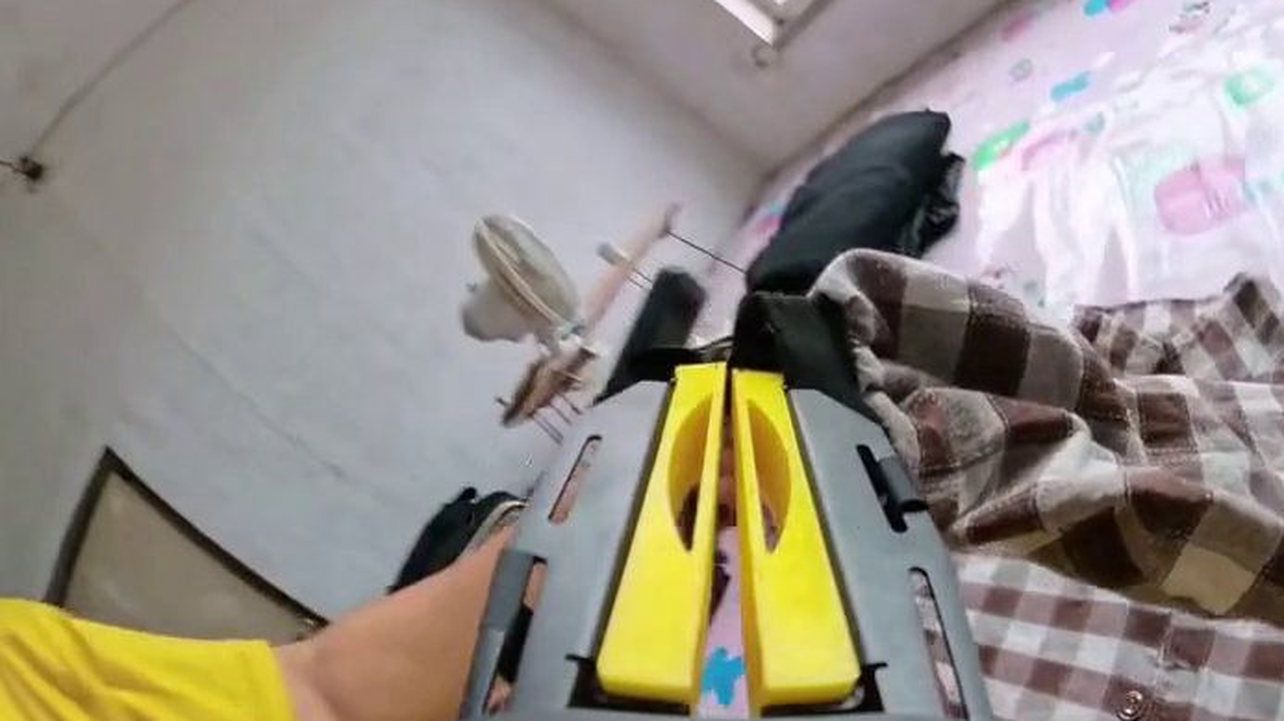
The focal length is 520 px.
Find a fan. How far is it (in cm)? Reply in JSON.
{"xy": [528, 290], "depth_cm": 88.3}
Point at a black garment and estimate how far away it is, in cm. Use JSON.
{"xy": [893, 184], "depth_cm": 88.0}
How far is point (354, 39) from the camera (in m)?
1.468
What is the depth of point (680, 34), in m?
1.914
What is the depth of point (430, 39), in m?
1.632
